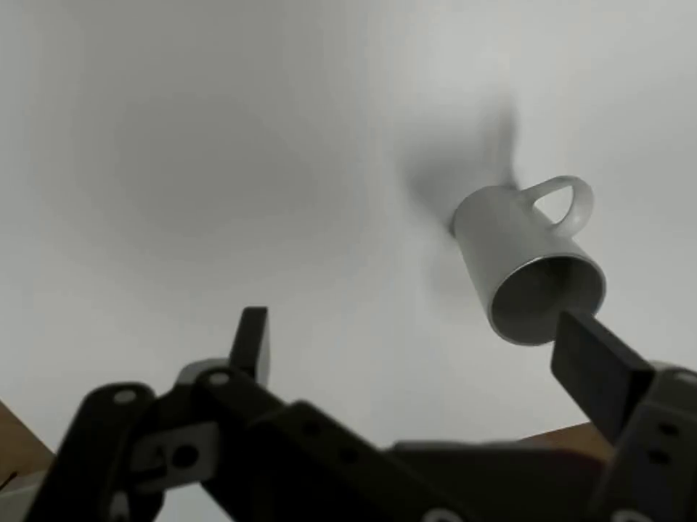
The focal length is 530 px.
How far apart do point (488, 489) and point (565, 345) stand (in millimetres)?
83

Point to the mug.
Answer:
(497, 232)

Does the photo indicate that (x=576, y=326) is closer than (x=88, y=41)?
Yes

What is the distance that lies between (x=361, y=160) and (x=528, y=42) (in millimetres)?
154

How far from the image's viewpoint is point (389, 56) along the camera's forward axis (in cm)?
40.8

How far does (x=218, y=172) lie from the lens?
44.8cm

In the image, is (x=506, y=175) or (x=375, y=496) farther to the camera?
(x=506, y=175)

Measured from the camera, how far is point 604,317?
0.58 m

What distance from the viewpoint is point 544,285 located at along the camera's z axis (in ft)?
1.44

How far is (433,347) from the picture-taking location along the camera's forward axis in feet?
1.93

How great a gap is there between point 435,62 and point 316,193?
14.3cm

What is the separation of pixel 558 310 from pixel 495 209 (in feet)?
0.30

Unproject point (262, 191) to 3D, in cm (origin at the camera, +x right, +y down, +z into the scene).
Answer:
(-7.5, -6.1, 46.1)

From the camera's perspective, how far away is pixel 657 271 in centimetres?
55.1

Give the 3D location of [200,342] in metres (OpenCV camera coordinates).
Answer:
(-0.158, 0.087, 0.555)

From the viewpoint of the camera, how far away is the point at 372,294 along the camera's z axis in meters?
0.54

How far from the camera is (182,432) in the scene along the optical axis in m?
0.11

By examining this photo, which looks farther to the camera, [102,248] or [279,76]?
[102,248]
